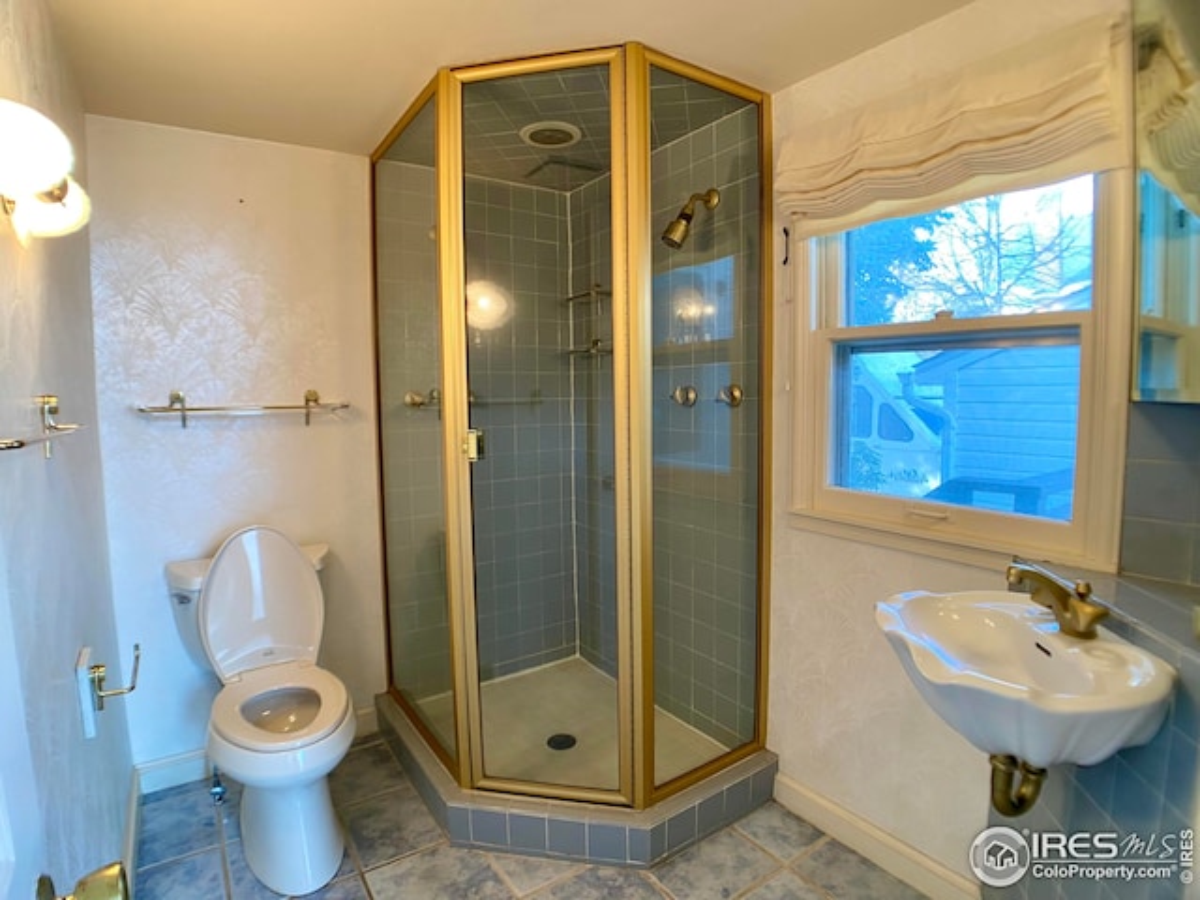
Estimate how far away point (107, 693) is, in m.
1.437
